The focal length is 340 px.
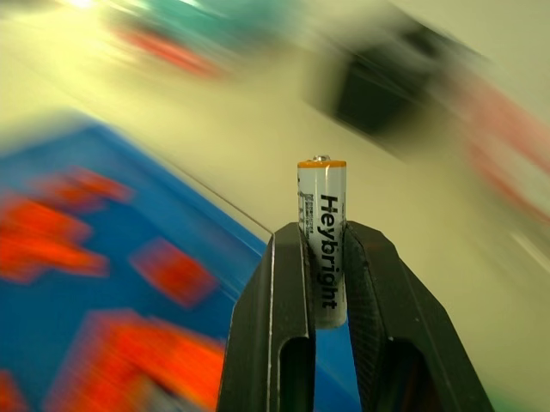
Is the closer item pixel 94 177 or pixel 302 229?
pixel 302 229

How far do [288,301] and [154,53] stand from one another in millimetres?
468

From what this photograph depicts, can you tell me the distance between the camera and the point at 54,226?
25.2 centimetres

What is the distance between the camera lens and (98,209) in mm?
269

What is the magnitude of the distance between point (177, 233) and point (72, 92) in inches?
10.55

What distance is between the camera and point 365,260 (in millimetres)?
72

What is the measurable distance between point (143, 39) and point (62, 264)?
13.51 inches

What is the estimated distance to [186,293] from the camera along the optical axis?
228mm

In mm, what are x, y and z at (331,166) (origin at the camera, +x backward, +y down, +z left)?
(-85, -10, -15)

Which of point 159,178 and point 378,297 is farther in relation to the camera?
point 159,178

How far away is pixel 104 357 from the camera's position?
19.1cm

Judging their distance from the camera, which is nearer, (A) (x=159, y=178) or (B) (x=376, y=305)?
(B) (x=376, y=305)

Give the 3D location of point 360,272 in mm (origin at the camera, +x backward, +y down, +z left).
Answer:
(-72, 14, -19)

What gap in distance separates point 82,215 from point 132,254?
0.06 meters

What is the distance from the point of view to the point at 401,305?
0.203 feet

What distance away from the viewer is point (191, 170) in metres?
0.32

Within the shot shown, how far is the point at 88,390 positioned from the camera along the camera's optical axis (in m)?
0.18
